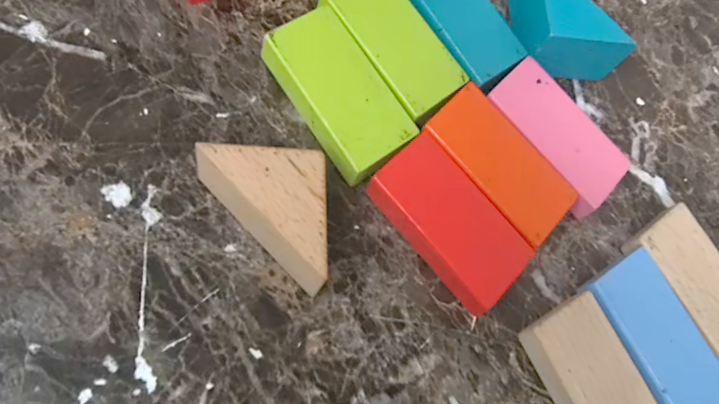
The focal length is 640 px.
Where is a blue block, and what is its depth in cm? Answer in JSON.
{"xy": [675, 358], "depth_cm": 23.5}
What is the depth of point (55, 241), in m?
0.204
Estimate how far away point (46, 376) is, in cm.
19.0
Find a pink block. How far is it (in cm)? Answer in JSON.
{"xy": [530, 97], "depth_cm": 25.7}
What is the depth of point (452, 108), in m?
0.245
